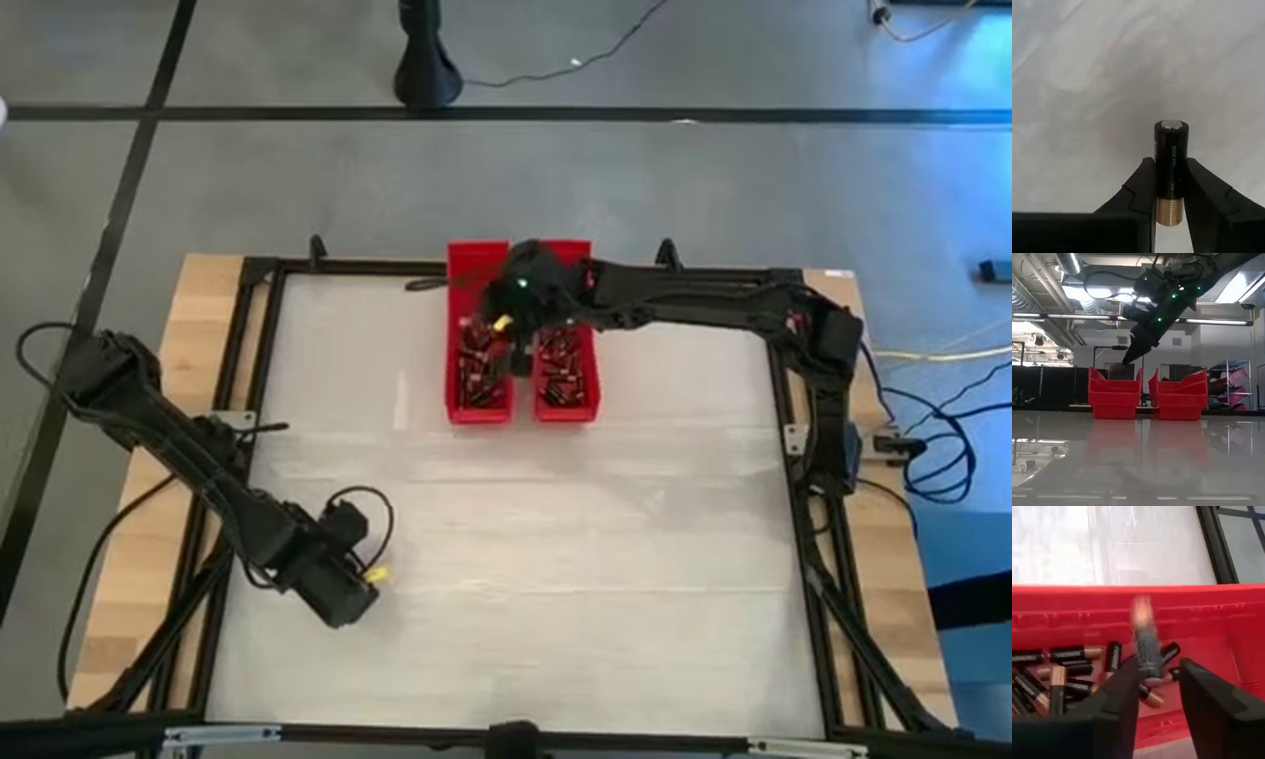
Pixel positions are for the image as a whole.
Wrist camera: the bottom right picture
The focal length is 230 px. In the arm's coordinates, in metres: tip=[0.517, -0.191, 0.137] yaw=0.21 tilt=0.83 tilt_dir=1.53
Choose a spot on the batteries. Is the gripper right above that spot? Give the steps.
Batteries: pixel (1058, 686)
Where the gripper would land: (1113, 704)
Error right in the picture ≈ -0.052 m
Error up in the picture ≈ 0.009 m
Picture right, in the arm's axes = (cos(yaw), sin(yaw)) = (cos(0.21), sin(0.21)) = (0.978, 0.208)
Picture up, in the arm's axes = (-sin(yaw), cos(yaw)) = (-0.208, 0.978)
Move = error right · picture right + error up · picture up = -0.052 · (0.978, 0.208) + 0.009 · (-0.208, 0.978) = (-0.053, -0.002) m
Goal = tip + move = (0.517, -0.191) + (-0.053, -0.002) = (0.464, -0.193) m
Distance to move = √((-0.053)² + (-0.002)²) = 0.053 m
Lined up (within 0.02 m)? 0.053 ≥ 0.02, so no
